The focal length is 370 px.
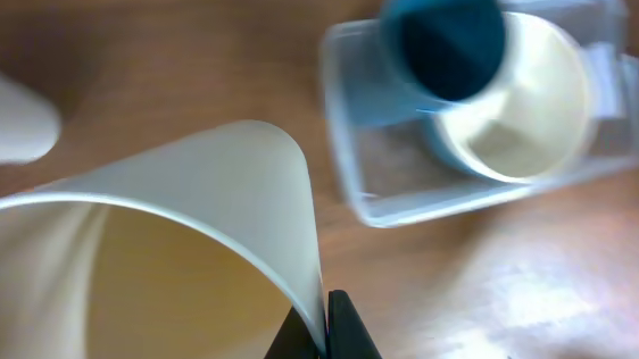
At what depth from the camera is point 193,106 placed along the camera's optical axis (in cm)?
40.0

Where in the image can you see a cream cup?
(166,235)

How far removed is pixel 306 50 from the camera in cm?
42.0

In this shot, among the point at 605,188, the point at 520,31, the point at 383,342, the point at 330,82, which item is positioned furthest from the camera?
the point at 605,188

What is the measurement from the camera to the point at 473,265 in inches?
17.62

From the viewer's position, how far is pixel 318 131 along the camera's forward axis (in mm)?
420

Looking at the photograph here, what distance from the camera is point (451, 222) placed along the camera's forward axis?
0.444 metres

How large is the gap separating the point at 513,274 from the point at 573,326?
114mm

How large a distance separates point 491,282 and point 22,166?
0.536 metres

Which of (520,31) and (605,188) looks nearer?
(520,31)

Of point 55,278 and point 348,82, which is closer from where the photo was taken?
point 55,278

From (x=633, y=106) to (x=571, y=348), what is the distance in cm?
31.0

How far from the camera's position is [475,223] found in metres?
0.449

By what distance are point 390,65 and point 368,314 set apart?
0.301 m

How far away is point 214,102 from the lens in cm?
40.3

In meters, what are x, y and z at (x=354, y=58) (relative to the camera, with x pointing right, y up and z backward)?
(0.032, 0.112, -0.342)

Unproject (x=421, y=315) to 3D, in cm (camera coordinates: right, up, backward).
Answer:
(12.1, -16.2, -43.6)

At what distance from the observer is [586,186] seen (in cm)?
47.4
